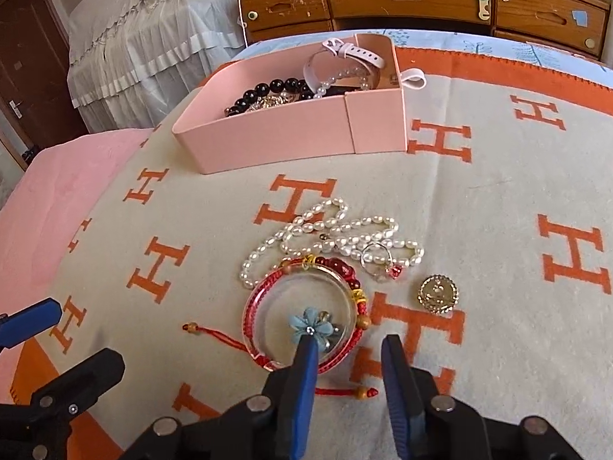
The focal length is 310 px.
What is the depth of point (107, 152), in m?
0.618
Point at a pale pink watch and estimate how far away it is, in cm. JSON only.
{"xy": [348, 51], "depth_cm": 20.1}
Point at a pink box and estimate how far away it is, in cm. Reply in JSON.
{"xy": [266, 135], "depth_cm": 19.8}
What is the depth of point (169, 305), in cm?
17.0
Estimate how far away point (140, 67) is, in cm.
96.9
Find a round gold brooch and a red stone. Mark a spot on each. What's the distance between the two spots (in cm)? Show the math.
Round gold brooch: at (439, 294), depth ≈ 14.2 cm
Red stone: at (381, 263), depth ≈ 15.9 cm
Difference across the image ≈ 2.9 cm
Depth difference = 15.9 - 14.2 = 1.7 cm
Distance = sqrt(difference across the image^2 + depth difference^2) = sqrt(2.9^2 + 1.7^2) = 3.4 cm
